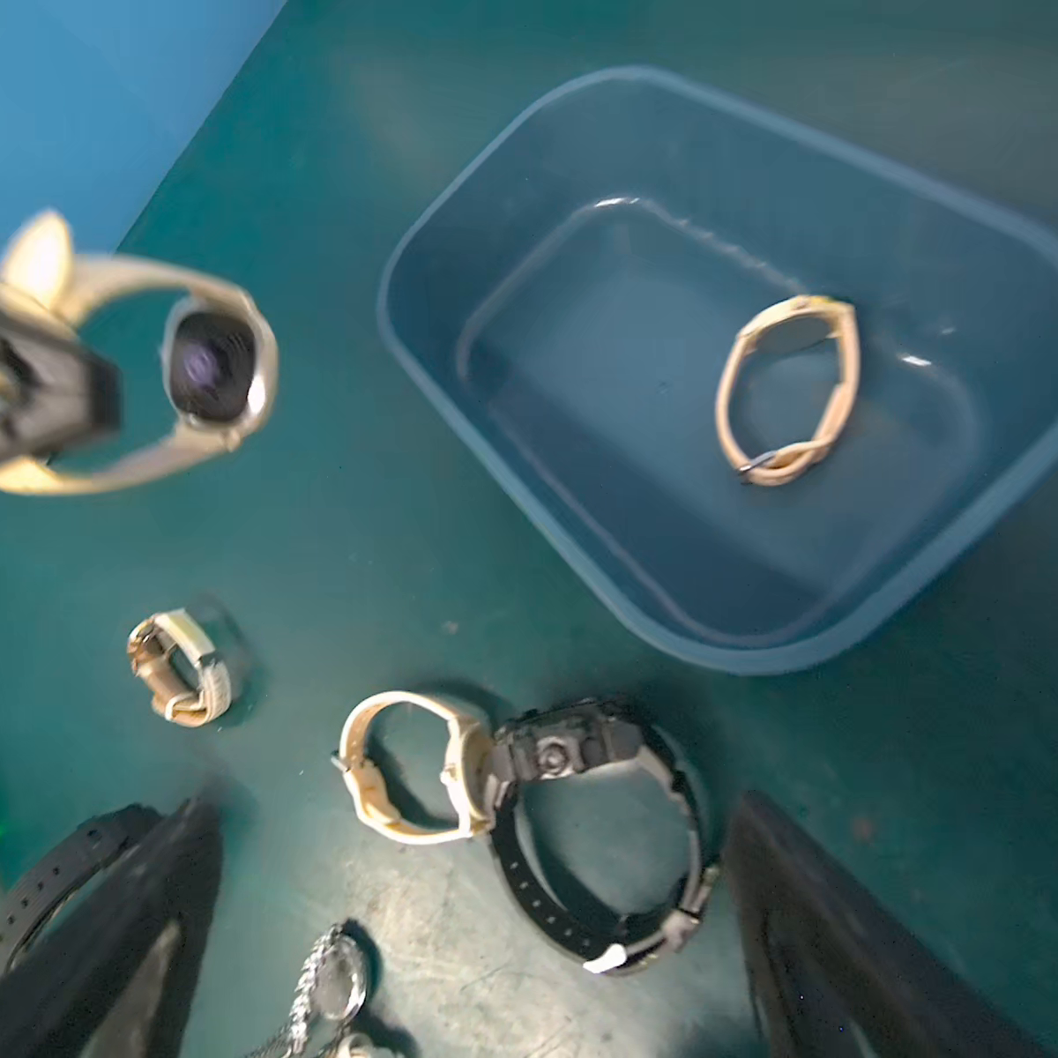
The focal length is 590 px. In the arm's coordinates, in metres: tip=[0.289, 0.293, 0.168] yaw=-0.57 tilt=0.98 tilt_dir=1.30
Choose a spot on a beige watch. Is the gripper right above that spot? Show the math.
Beige watch: pixel (211, 372)
Spot straight below the gripper: (636, 837)
Gap right in the image ≈ -0.059 m
Gap up in the image ≈ 0.092 m
Image right, in the arm's axes = (cos(yaw), sin(yaw)) = (cos(-0.57), sin(-0.57)) = (0.842, -0.540)
Image up, in the arm's axes = (-sin(yaw), cos(yaw)) = (0.540, 0.842)
Move = gap right × image right + gap up × image up = -0.059 × (0.842, -0.540) + 0.092 × (0.540, 0.842) = (0.000, 0.109) m
New position = tip + move = (0.289, 0.293) + (0.000, 0.109) = (0.289, 0.402) m
Length of the move = √(0.000² + 0.109²) = 0.109 m
Lined up (within 0.02 m)? 0.109 ≥ 0.02, so no
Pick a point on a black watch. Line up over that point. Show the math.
Black watch: pixel (575, 762)
Spot straight below the gripper: (636, 837)
Gap right in the image ≈ -0.010 m
Gap up in the image ≈ 0.021 m
Image right, in the arm's axes = (cos(yaw), sin(yaw)) = (cos(-0.57), sin(-0.57)) = (0.842, -0.540)
Image up, in the arm's axes = (-sin(yaw), cos(yaw)) = (0.540, 0.842)
Move = gap right × image right + gap up × image up = -0.010 × (0.842, -0.540) + 0.021 × (0.540, 0.842) = (0.003, 0.023) m
New position = tip + move = (0.289, 0.293) + (0.003, 0.023) = (0.292, 0.316) m
Length of the move = √(0.003² + 0.023²) = 0.023 m
Lined up before the move (within 0.02 m)? 0.023 ≥ 0.02, so no
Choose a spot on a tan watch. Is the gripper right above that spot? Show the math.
Tan watch: pixel (795, 394)
Spot straight below the gripper: (636, 837)
Gap right in the image ≈ 0.086 m
Gap up in the image ≈ 0.156 m
Image right, in the arm's axes = (cos(yaw), sin(yaw)) = (cos(-0.57), sin(-0.57)) = (0.842, -0.540)
Image up, in the arm's axes = (-sin(yaw), cos(yaw)) = (0.540, 0.842)
Move = gap right × image right + gap up × image up = 0.086 × (0.842, -0.540) + 0.156 × (0.540, 0.842) = (0.157, 0.085) m
New position = tip + move = (0.289, 0.293) + (0.157, 0.085) = (0.446, 0.378) m
Length of the move = √(0.157² + 0.085²) = 0.179 m
Lined up (within 0.02 m)? 0.179 ≥ 0.02, so no
